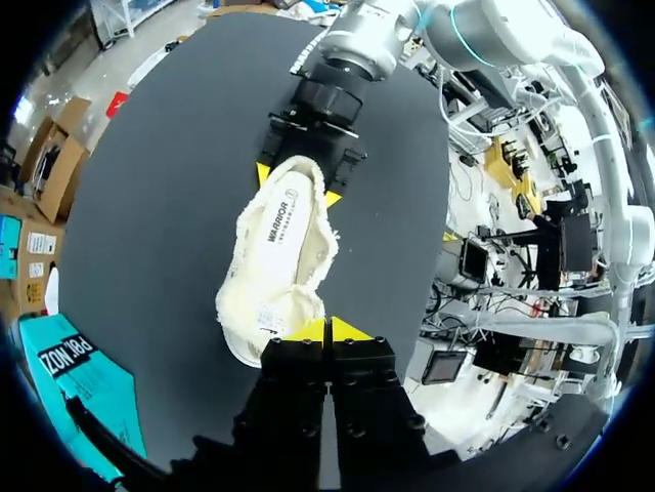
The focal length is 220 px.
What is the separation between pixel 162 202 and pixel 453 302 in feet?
4.361

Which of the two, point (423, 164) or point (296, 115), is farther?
point (423, 164)

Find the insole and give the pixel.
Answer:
[281, 220]

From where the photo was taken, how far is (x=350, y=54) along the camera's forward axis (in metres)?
0.177

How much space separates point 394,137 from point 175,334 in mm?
483

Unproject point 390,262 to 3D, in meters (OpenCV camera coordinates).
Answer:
(0.095, 0.035, 0.328)

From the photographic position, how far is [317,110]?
6.38 inches

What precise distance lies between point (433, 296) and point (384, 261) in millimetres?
974

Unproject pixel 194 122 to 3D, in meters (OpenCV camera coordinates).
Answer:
(-0.212, -0.186, 0.255)

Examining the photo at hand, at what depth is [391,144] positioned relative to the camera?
355 mm

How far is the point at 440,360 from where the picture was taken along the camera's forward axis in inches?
32.80

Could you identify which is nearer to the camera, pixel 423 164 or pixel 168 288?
pixel 168 288

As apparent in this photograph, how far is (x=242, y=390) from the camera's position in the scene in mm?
240

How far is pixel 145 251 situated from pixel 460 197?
1.838 metres

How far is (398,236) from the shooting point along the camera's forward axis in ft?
1.108

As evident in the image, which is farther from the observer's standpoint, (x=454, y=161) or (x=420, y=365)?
(x=454, y=161)

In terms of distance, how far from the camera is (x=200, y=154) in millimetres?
256

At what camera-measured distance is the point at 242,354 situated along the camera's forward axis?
0.701 feet
